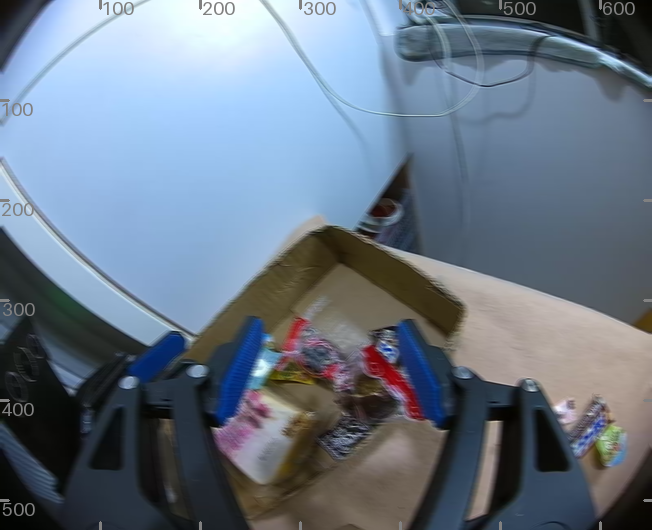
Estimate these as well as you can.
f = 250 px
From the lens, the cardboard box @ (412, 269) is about 17.8 cm away.
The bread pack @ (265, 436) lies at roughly 15.6 cm from the camera.
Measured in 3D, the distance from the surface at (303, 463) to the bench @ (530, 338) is 22.3 cm.
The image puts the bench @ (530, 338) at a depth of 15.6 cm.
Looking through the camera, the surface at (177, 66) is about 17.1 cm away.
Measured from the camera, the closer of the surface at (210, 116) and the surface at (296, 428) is the surface at (296, 428).
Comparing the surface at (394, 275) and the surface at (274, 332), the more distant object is the surface at (274, 332).
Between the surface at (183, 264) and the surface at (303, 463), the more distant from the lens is the surface at (183, 264).
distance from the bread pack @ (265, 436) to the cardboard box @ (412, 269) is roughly 17.4 cm
